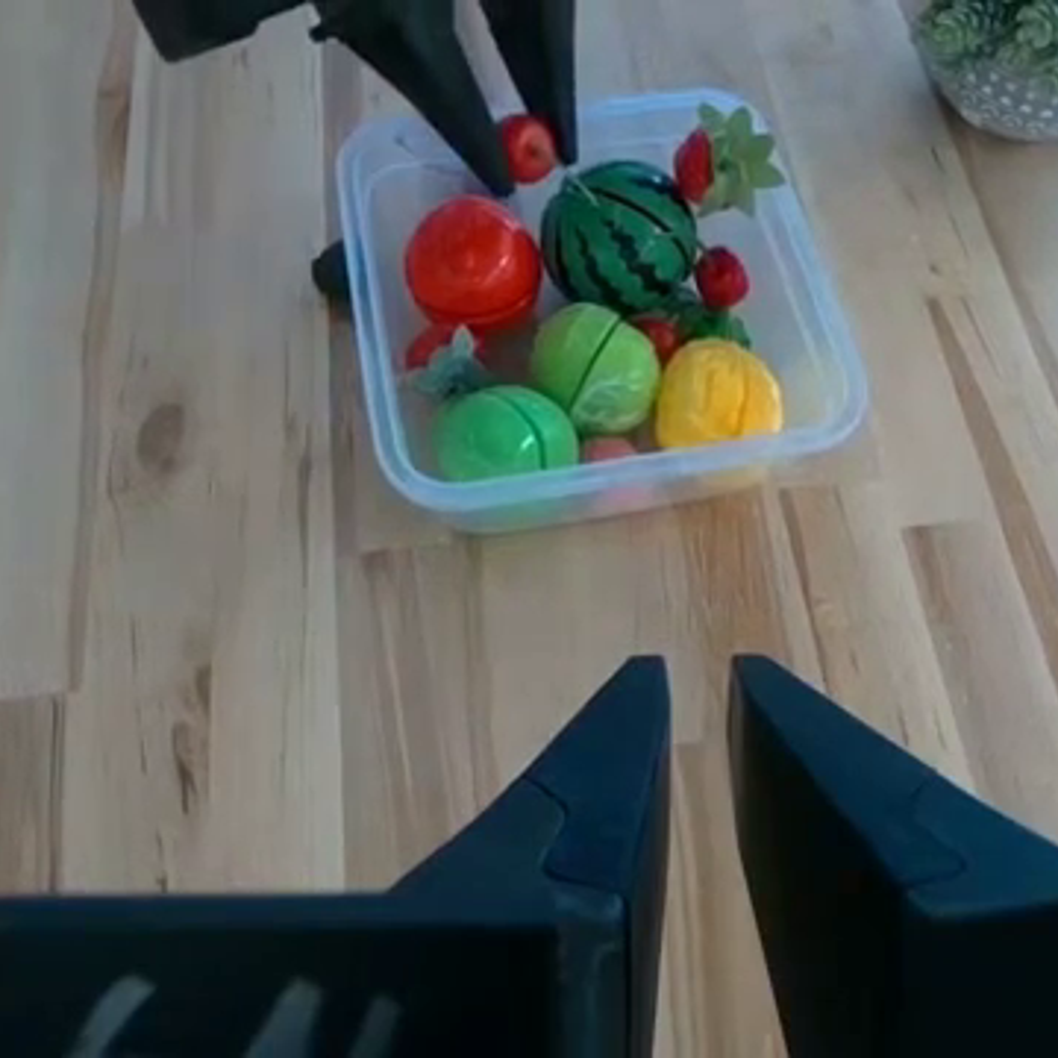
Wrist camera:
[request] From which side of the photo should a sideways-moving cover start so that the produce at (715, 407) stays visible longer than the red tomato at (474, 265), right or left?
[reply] Left
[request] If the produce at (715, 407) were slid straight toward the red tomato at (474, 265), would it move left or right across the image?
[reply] Left
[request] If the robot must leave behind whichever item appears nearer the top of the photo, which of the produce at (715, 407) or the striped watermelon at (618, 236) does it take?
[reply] The produce
